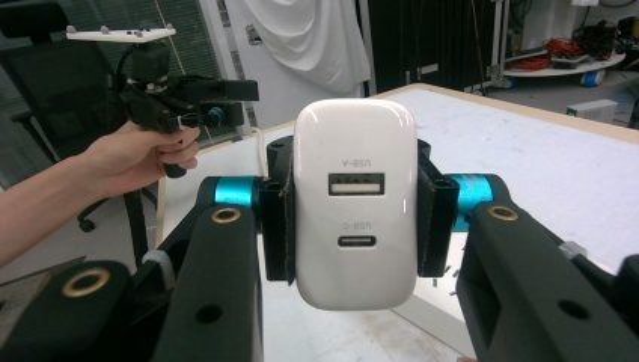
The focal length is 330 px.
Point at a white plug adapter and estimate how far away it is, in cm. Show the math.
Position in the image: (356, 133)
Opposite edges: (355, 100), (355, 309)
Span in the image = 309 − 100 = 209 px
Real span ≈ 5.8 cm
Distance from the camera = focal length × real span ÷ span in the image = 330 × 5.8 ÷ 209 = 9.2 cm
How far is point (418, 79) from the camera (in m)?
1.33
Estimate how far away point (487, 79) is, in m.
2.47
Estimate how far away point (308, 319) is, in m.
0.23
